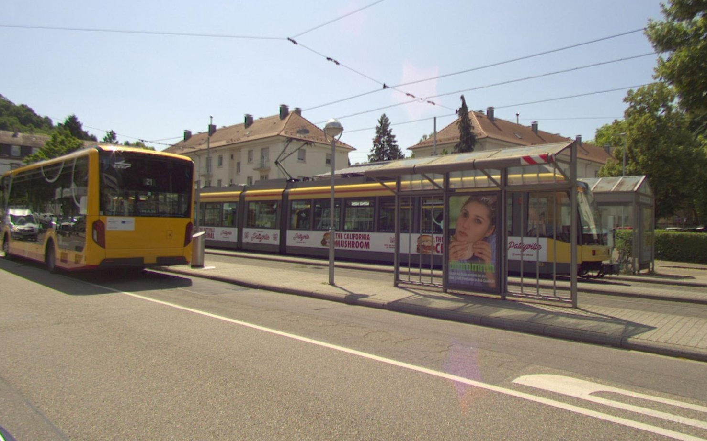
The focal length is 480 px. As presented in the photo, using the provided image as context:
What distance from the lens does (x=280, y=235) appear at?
2105cm

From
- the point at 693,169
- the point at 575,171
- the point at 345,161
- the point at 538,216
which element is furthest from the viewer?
the point at 345,161

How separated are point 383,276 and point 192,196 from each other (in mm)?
5814

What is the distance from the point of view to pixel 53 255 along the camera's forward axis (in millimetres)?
14083

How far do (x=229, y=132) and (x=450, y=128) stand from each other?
97.9ft

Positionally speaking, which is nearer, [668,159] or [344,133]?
[344,133]

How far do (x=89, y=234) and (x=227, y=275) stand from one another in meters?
3.50

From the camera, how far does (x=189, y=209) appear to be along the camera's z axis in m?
13.0

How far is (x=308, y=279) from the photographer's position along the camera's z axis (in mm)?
12801

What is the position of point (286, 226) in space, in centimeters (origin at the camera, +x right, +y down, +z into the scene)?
(-284, 23, 2069)

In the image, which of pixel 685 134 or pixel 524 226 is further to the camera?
pixel 685 134

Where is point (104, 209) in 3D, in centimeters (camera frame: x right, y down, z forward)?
(-586, -27, 1166)

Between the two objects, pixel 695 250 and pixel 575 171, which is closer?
pixel 575 171

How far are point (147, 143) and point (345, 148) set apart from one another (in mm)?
33431

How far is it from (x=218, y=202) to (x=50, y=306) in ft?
53.2

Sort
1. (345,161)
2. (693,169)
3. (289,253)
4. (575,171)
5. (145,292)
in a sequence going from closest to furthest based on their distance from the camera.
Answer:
1. (575,171)
2. (145,292)
3. (289,253)
4. (693,169)
5. (345,161)

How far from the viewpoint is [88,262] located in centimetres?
1150

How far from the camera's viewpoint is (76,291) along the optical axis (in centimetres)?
1082

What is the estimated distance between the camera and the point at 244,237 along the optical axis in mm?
22966

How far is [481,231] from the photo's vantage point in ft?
29.5

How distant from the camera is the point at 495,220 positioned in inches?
343

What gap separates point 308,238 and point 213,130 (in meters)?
53.3

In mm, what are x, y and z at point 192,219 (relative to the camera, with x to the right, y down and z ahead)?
(-4306, -21, 13165)
